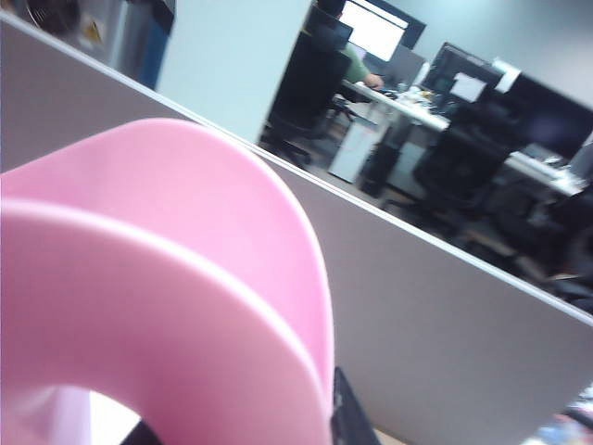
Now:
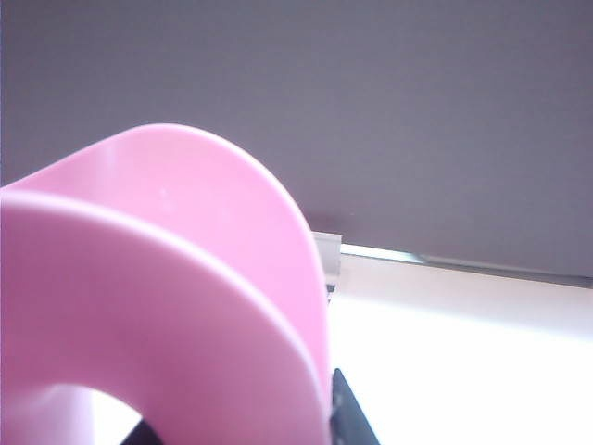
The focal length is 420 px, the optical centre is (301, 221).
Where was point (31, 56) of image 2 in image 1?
[12, 98]
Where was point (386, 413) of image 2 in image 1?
out of view
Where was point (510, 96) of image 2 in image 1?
[403, 316]
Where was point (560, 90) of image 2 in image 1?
[436, 327]
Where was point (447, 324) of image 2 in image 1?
out of view
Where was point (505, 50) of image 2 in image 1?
[411, 289]
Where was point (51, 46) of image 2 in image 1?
[36, 102]
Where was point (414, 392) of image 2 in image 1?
out of view
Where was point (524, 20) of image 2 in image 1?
[431, 279]
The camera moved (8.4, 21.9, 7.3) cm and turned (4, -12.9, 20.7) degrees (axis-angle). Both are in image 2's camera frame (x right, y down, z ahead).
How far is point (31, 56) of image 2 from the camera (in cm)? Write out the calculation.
Same point in image 1: (12, 98)
Lens distortion: small
With the camera's turn undone = (12, 98) rotated by (-4, 12.9, -20.7) degrees = (119, 221)
Disparity in y = 221 - 56 = 165 px
Pixels from centre = 221 - 221 = 0 px
Depth = (focal length * move down - pixels from centre * move ahead) / disparity = (420 * 21.9 - 0 * 7.3) / 165 = (9198 - 0) / 165 = 9198 / 165 = 55.7 cm
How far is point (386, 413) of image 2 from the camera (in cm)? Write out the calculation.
Same point in image 1: out of view, so can't triangulate
Depth ≈ 37.3 cm
